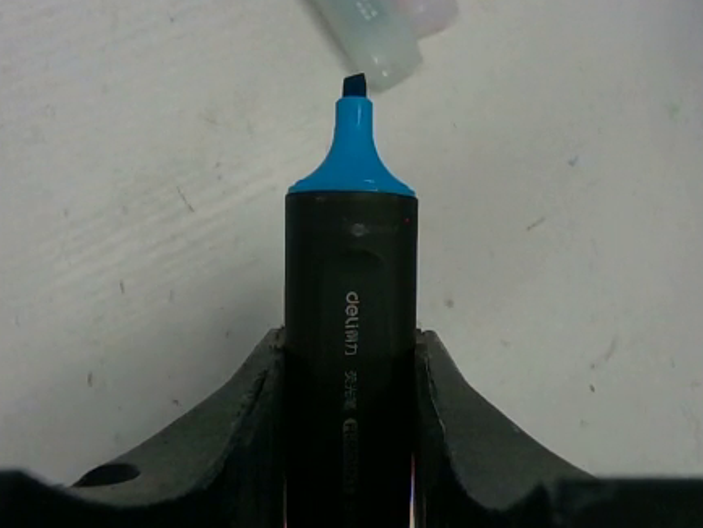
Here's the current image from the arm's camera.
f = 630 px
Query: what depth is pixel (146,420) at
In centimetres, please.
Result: roughly 18.8 centimetres
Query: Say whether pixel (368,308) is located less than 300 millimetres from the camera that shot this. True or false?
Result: true
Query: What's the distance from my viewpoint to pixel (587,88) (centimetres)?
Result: roughly 25.0 centimetres
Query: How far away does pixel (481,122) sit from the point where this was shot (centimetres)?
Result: roughly 23.3 centimetres
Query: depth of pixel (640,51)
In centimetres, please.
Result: roughly 26.1 centimetres
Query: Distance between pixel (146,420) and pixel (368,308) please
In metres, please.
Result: roughly 0.096 metres
